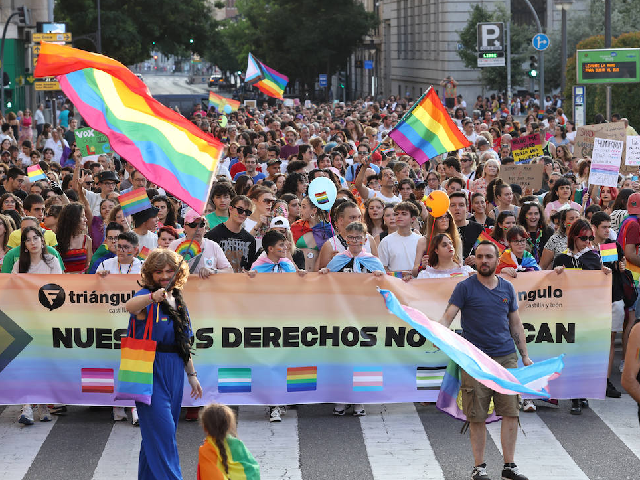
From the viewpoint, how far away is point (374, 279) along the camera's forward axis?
1073cm

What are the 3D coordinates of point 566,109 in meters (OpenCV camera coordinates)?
(7.35, -3.90, 37.52)

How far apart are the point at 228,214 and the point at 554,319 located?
3368 mm

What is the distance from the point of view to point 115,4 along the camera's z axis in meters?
68.8

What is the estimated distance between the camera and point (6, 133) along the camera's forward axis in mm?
31591

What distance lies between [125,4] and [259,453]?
62024mm

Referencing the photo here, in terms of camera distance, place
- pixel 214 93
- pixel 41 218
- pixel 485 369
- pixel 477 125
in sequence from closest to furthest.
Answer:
pixel 485 369
pixel 41 218
pixel 477 125
pixel 214 93

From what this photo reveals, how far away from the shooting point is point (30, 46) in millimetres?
59255

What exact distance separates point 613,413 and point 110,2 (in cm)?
6096

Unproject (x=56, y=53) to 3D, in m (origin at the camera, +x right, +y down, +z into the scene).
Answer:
(-1.96, -1.39, 9.33)

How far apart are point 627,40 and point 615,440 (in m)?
25.7

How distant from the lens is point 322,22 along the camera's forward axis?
76975mm

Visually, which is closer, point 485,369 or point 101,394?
point 485,369

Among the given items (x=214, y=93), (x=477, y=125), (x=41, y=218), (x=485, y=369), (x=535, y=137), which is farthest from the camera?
(x=214, y=93)

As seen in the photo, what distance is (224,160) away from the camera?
19.4m

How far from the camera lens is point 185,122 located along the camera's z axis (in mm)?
8890

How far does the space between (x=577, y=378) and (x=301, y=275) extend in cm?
257

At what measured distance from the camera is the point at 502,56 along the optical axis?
45.6 meters

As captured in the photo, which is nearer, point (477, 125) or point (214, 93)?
point (477, 125)

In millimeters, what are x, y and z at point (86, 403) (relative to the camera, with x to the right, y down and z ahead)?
(-1992, 1394, 10696)

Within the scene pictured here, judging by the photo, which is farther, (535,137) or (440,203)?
(535,137)

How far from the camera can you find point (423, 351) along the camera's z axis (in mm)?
10812

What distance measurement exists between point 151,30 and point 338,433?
6144cm
